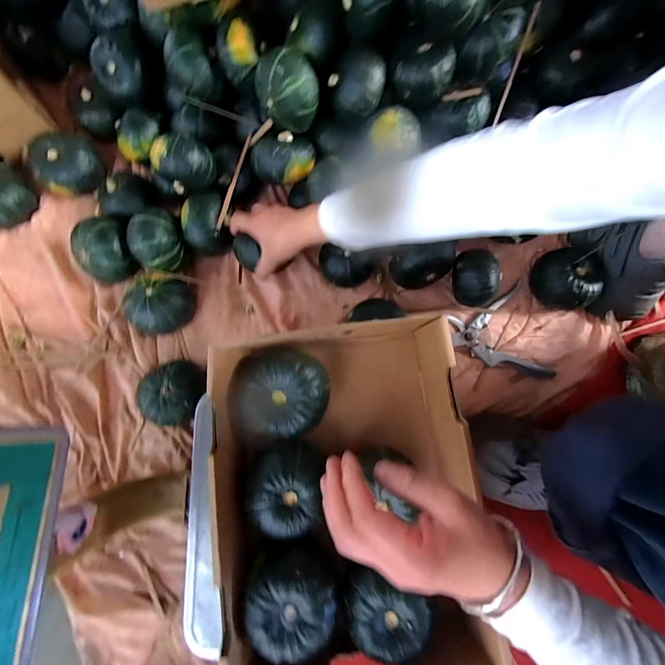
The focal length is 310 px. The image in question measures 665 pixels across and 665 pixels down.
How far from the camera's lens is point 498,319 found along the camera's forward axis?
0.521 meters

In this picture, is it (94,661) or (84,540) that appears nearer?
(84,540)

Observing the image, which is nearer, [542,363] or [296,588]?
[296,588]

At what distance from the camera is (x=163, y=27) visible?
466 mm

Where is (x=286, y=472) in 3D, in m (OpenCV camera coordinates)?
(-0.047, 0.145, 0.321)

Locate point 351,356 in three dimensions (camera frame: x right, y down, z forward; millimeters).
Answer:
(26, 31, 409)

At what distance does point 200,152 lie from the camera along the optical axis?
427 millimetres

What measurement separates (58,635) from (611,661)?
2.099ft

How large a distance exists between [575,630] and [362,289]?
42.7 cm

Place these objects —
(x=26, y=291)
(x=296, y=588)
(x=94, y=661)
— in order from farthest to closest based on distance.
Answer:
(x=26, y=291) > (x=94, y=661) > (x=296, y=588)

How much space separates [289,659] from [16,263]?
26.10 inches

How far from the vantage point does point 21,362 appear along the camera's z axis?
0.460 m

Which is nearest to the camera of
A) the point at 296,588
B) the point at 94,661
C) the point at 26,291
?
the point at 296,588

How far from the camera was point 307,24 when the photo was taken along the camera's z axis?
0.401 metres

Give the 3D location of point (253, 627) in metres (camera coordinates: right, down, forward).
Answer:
(-0.075, 0.278, 0.293)

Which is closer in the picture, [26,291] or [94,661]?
[94,661]

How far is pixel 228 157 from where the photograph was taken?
0.487m

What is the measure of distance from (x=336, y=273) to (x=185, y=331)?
0.848 feet

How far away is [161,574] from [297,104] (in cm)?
67.7

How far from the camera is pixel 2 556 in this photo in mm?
198

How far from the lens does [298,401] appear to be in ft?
1.080

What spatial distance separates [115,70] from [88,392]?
487 mm

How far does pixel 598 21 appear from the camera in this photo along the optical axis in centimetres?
46.9
